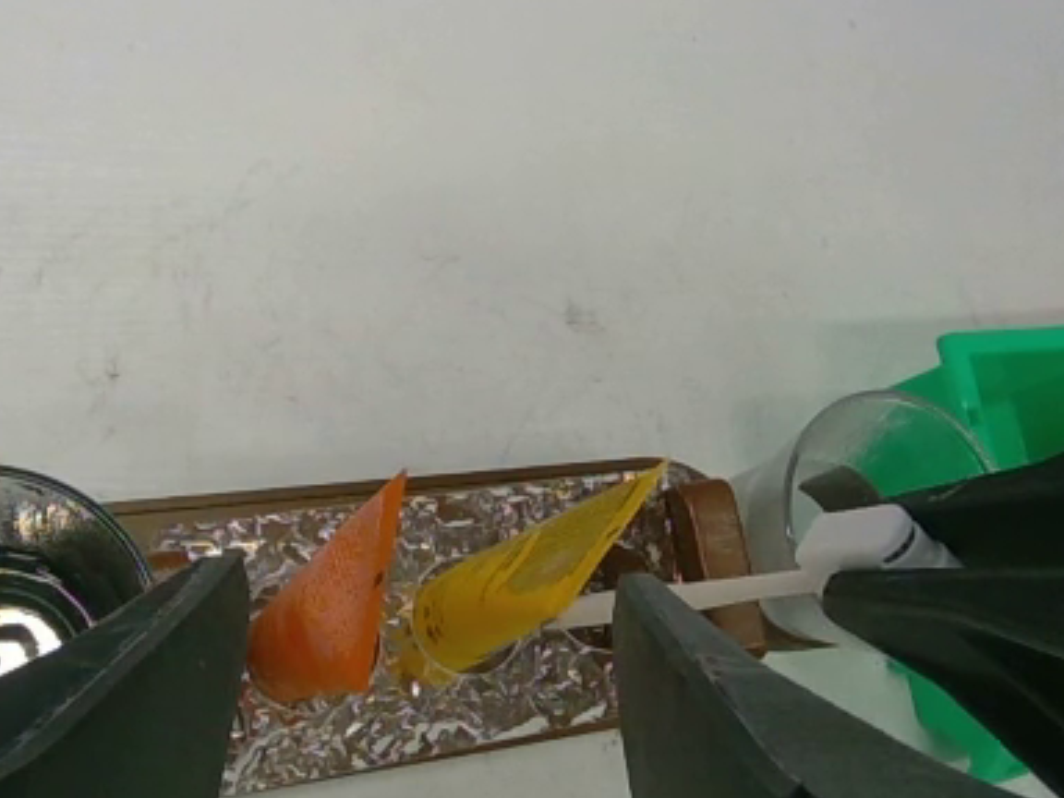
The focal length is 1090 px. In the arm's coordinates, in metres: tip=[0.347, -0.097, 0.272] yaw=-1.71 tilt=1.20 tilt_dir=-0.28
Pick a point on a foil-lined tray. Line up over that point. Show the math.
Foil-lined tray: at (552, 685)
Where the gripper would land: (307, 657)
Gap right in the picture ≈ 0.089 m
Gap up in the picture ≈ 0.004 m
Picture right, in the arm's axes = (cos(yaw), sin(yaw)) = (cos(-1.71), sin(-1.71)) = (-0.139, -0.990)
Picture up, in the arm's axes = (-sin(yaw), cos(yaw)) = (0.990, -0.139)
Move = gap right × picture right + gap up × picture up = 0.089 × (-0.139, -0.990) + 0.004 × (0.990, -0.139) = (-0.008, -0.089) m
Target = tip + move = (0.347, -0.097) + (-0.008, -0.089) = (0.339, -0.186) m
Length of the move = √((-0.008)² + (-0.089)²) = 0.089 m
Lined up already (within 0.02 m)? 0.089 ≥ 0.02, so no
